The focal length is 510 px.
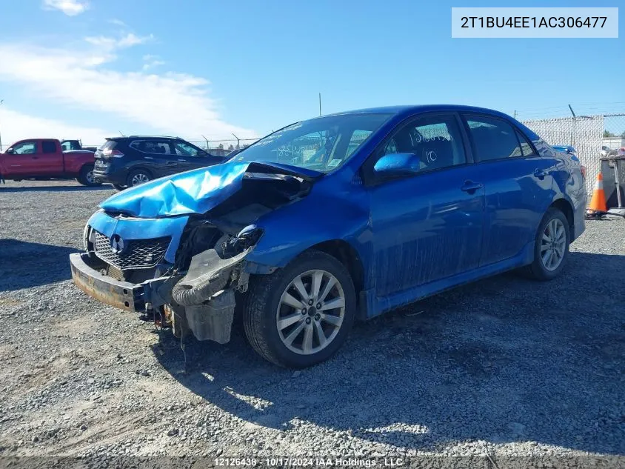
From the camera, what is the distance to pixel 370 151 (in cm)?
380

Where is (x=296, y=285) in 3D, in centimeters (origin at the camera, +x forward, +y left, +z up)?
(331, 10, -33)

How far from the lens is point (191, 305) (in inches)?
119

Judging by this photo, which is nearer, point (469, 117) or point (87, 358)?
point (87, 358)

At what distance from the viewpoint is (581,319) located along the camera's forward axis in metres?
4.28

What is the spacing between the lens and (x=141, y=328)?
419cm

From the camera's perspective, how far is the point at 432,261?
401cm

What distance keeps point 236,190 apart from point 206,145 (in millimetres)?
25433

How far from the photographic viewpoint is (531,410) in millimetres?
2884

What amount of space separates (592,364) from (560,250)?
231cm

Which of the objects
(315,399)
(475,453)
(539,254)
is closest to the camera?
(475,453)

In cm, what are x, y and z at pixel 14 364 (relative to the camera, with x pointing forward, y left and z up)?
(361, 210, -91)

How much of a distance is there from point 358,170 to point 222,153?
60.5 ft

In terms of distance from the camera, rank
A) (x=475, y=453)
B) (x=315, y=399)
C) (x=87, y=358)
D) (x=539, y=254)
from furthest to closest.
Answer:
1. (x=539, y=254)
2. (x=87, y=358)
3. (x=315, y=399)
4. (x=475, y=453)

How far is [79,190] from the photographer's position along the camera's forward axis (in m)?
17.6

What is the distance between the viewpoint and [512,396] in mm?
3036

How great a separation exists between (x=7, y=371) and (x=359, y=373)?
240 cm

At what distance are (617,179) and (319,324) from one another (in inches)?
334

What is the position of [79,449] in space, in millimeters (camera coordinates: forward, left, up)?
(2642, 1203, -1109)

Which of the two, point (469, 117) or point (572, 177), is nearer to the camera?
point (469, 117)

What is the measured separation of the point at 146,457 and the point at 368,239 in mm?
1933

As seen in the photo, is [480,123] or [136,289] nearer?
[136,289]

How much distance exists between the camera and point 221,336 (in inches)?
120
